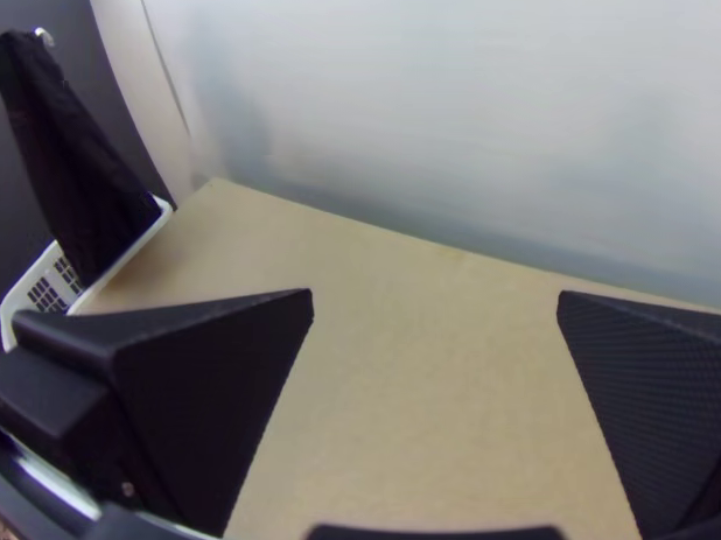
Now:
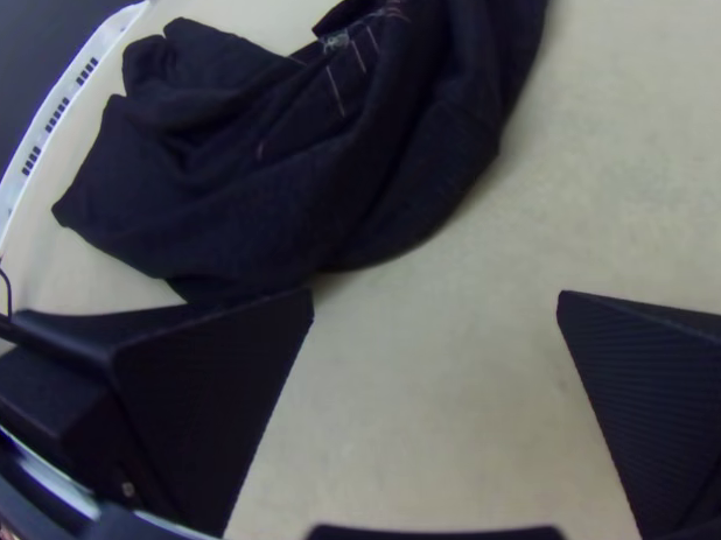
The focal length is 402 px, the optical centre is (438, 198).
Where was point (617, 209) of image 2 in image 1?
[492, 491]
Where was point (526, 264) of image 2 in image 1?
[444, 513]
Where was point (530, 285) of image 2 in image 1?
[445, 522]
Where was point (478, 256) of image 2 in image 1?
[421, 508]
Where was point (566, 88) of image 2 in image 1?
[476, 422]
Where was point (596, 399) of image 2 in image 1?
on the gripper
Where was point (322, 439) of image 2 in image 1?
out of view
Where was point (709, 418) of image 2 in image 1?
on the gripper
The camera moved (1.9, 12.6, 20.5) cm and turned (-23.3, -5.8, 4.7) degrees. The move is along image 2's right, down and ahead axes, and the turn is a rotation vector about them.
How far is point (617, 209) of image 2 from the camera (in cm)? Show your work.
In image 1: (492, 491)
Lens distortion: too large to triangulate
Depth ~ 17.7 cm
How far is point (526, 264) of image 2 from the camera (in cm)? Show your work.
In image 1: (444, 513)
Lens distortion: too large to triangulate
Depth ~ 17.7 cm
